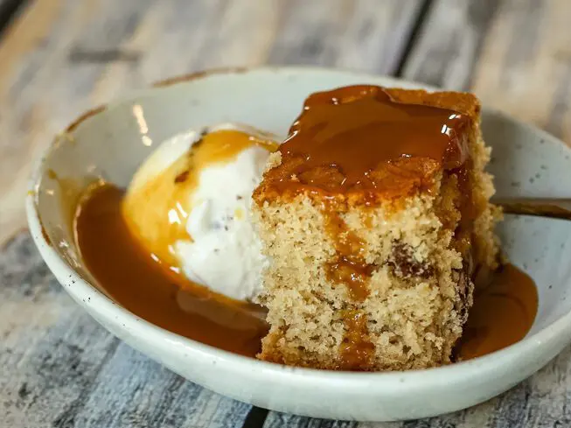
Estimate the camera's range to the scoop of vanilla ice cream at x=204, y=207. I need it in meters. Roughly 0.322 meters from the viewpoint.
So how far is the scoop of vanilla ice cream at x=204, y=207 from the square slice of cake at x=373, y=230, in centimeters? About 7.2 centimeters, straight-line.
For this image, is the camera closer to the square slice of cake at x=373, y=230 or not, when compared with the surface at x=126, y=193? Yes
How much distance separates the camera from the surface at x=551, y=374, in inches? It's about 11.6 inches away.
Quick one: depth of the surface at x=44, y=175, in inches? 12.8 inches from the camera.
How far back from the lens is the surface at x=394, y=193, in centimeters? 26.5 centimeters from the camera.
